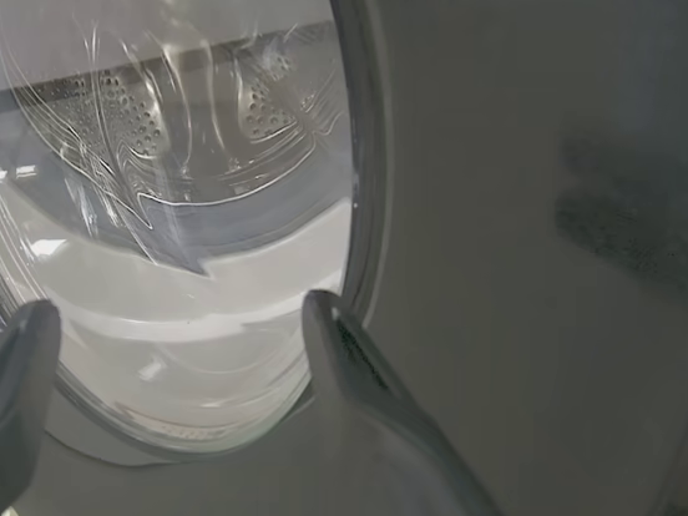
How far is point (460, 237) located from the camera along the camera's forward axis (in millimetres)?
124

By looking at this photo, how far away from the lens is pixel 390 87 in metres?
0.12

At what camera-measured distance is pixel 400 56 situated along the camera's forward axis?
0.385 ft

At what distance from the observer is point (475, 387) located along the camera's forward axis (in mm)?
133

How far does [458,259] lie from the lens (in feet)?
0.41

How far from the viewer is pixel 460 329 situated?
5.13 inches
